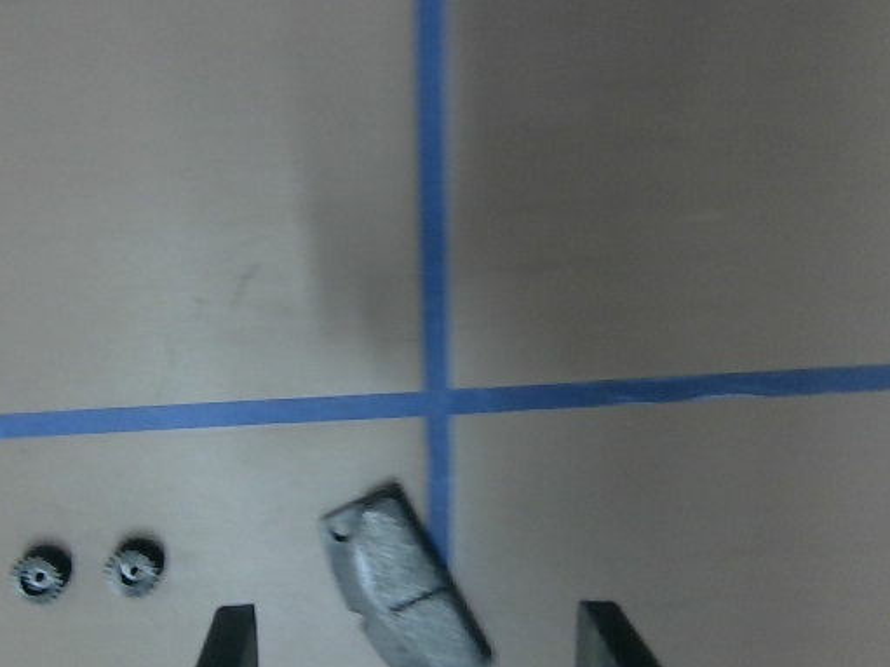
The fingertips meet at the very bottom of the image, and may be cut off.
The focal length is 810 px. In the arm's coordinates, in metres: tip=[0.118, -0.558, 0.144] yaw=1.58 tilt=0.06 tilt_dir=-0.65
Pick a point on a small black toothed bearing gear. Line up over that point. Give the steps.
Small black toothed bearing gear: pixel (40, 573)
Where the gripper would land: (402, 438)
Gap right in the image ~ -0.146 m
Gap up in the image ~ -0.054 m
Image right, in the arm's axes = (cos(yaw), sin(yaw)) = (cos(1.58), sin(1.58)) = (-0.009, 1.000)
Image up, in the arm's axes = (-sin(yaw), cos(yaw)) = (-1.000, -0.009)
Move = gap right * image right + gap up * image up = -0.146 * (-0.009, 1.000) + (-0.054) * (-1.000, -0.009) = (0.055, -0.146) m
New position = tip + move = (0.118, -0.558) + (0.055, -0.146) = (0.173, -0.704) m
Distance to move = sqrt(0.055**2 + (-0.146)**2) = 0.156 m
Lined up to begin with (within 0.02 m)? 0.156 >= 0.02, so no
